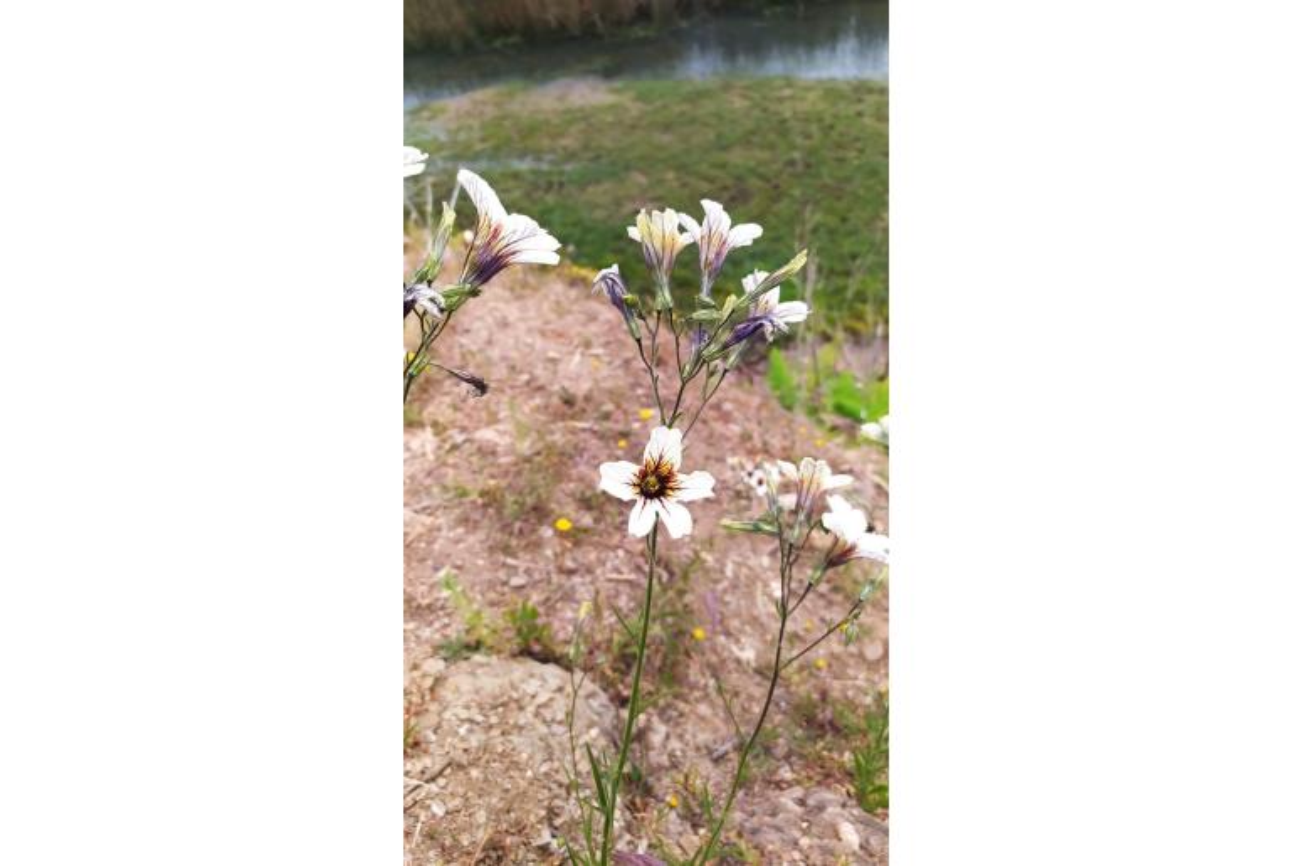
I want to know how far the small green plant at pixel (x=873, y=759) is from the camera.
Estimated at 115.9 centimetres.

